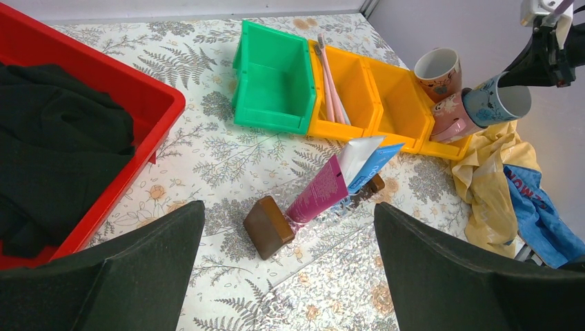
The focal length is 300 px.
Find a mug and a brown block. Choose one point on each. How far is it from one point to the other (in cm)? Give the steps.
Mug: pixel (437, 67), depth ≈ 58.8 cm
Brown block: pixel (271, 234), depth ≈ 34.2 cm
Gap in the image plane ≈ 41.9 cm
Depth gap = 58.8 − 34.2 = 24.6 cm
Straight-line distance = √(gap in the image plane² + depth gap²) = √(41.9² + 24.6²) = 48.6 cm
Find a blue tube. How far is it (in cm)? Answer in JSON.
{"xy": [384, 153], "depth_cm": 35.0}
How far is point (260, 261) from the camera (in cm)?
38.5
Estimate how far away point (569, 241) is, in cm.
60.8
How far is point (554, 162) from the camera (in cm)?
67.9
